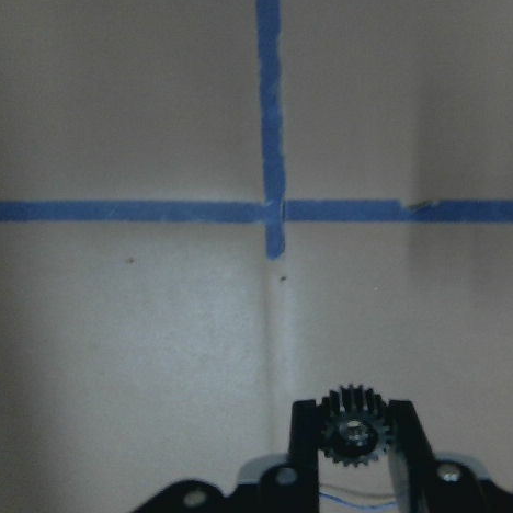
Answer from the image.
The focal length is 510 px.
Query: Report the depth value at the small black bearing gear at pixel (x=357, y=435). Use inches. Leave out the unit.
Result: 5.6
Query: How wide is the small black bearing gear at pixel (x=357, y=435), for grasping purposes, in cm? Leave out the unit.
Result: 1.8
